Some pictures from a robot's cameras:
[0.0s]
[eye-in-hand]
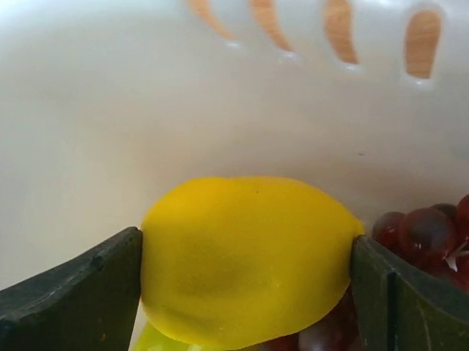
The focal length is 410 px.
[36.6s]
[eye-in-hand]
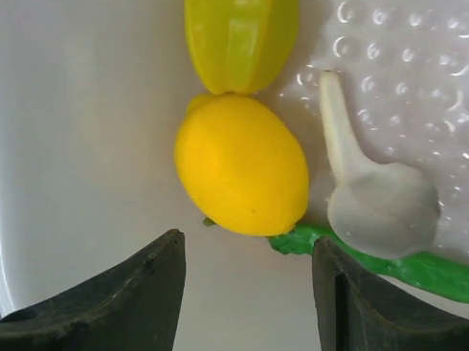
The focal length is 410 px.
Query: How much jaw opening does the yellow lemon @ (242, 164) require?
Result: 7.3 centimetres
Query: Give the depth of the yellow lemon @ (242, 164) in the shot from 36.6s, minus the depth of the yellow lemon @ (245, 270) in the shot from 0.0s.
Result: 7.5 centimetres
